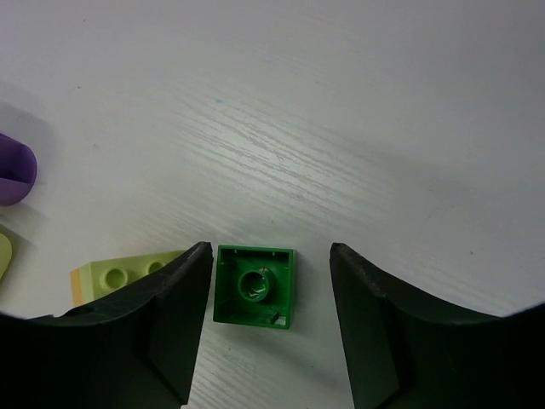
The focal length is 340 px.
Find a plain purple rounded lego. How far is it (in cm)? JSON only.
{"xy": [18, 159], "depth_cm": 18.0}
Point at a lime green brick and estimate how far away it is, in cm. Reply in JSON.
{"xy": [97, 279], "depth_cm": 12.3}
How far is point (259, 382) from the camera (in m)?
0.152
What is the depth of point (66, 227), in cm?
18.0
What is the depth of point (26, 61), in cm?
20.0
